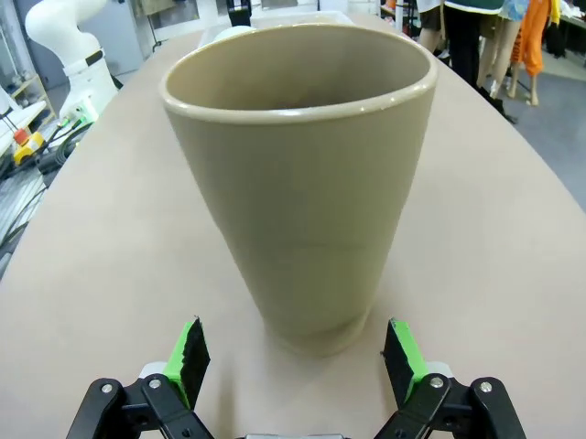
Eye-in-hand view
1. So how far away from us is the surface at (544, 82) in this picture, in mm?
It's about 2393 millimetres away.
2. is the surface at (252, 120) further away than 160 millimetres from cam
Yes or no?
No.
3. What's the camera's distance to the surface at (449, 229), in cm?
Maybe 24 centimetres.
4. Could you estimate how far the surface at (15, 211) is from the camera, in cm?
It's about 56 centimetres away.
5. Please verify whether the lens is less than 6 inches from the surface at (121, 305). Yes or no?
No.
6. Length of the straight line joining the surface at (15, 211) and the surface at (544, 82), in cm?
Best guess: 390 centimetres.
